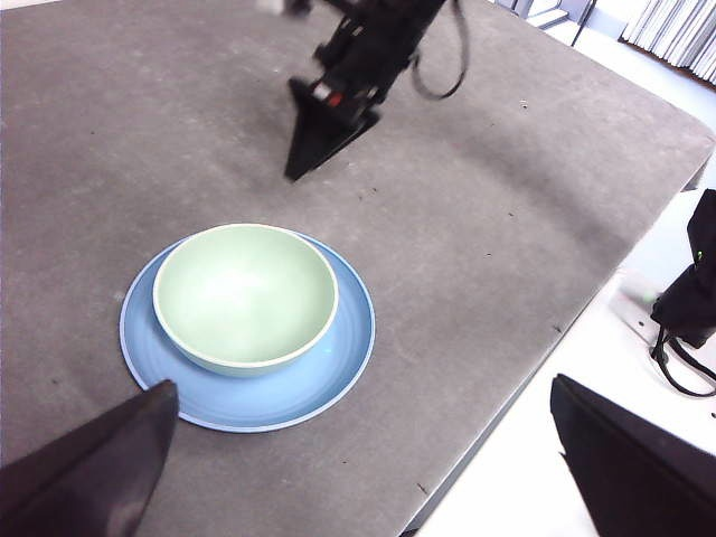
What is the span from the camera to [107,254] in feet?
1.50

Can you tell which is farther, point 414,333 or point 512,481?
point 414,333

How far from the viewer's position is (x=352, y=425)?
0.40 meters

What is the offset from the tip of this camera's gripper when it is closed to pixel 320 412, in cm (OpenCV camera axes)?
(-3.5, 7.8, 25.8)

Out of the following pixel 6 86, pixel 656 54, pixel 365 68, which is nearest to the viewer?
pixel 365 68

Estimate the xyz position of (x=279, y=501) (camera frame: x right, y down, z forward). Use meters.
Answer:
(-0.060, 0.161, 0.353)

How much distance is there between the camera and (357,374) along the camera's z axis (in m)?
0.41

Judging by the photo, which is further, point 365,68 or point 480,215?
point 480,215

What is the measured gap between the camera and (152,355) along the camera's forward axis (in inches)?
15.78

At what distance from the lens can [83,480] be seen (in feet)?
0.29

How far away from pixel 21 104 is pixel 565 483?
659 millimetres

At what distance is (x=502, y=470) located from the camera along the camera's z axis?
1.321 feet

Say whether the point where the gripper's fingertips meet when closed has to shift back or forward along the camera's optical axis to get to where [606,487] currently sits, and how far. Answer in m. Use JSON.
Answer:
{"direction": "back", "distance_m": 0.026}

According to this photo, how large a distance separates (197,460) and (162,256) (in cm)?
18.4

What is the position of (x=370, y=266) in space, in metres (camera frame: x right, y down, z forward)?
(0.004, -0.002, 0.507)

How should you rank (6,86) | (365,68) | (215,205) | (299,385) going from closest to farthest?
(299,385)
(365,68)
(215,205)
(6,86)

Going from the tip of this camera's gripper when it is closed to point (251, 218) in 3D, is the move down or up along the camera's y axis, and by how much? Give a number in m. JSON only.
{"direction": "up", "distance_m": 0.081}

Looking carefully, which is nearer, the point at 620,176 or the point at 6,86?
the point at 6,86

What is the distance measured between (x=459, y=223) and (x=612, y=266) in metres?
0.18

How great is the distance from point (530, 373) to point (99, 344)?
36.7 centimetres

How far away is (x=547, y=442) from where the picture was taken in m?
0.42

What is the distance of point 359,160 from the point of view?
61.4 centimetres

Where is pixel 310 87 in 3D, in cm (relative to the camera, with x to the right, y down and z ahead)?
(-4.9, -16.0, 44.8)

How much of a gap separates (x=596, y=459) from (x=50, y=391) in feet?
1.27

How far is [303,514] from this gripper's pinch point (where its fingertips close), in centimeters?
27.0

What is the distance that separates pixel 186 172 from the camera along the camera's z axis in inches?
21.32

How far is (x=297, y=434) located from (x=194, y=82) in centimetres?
48.1
